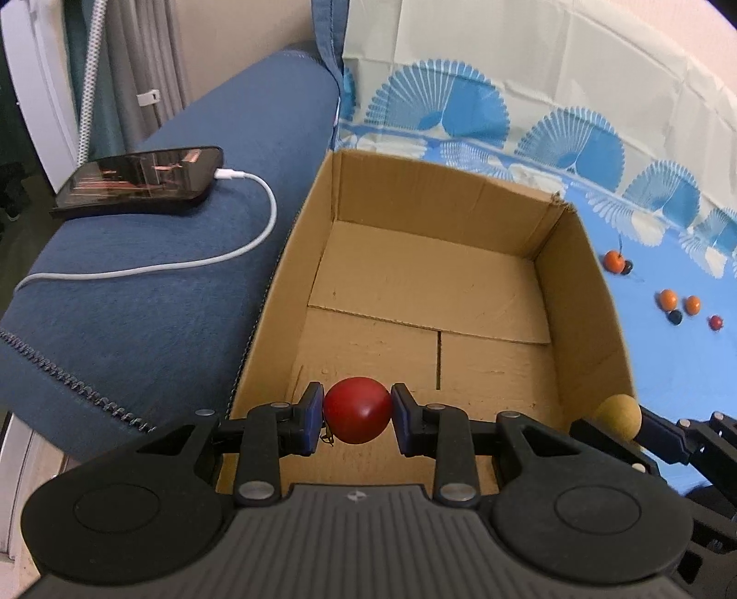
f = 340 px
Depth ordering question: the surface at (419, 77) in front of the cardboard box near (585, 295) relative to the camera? no
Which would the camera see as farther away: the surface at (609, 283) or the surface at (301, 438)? surface at (609, 283)
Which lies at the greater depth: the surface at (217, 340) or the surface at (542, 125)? surface at (542, 125)
